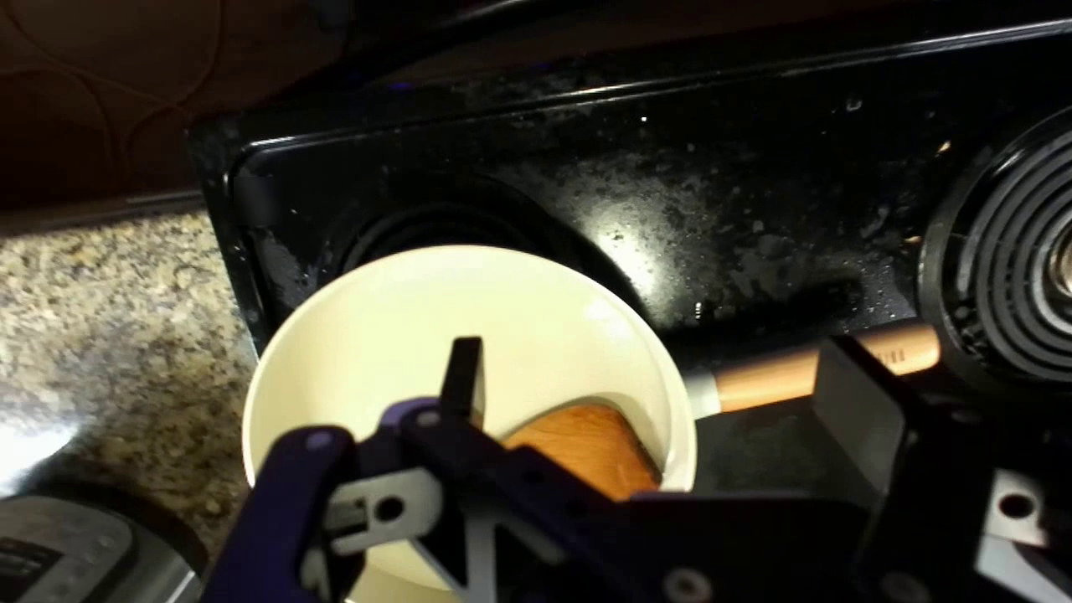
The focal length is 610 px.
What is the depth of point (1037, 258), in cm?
40.0
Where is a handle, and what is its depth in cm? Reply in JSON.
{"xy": [768, 379], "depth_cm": 38.6}
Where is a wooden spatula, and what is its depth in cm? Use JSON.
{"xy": [582, 434], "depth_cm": 42.7}
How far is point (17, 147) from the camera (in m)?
1.29
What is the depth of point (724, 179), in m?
0.40
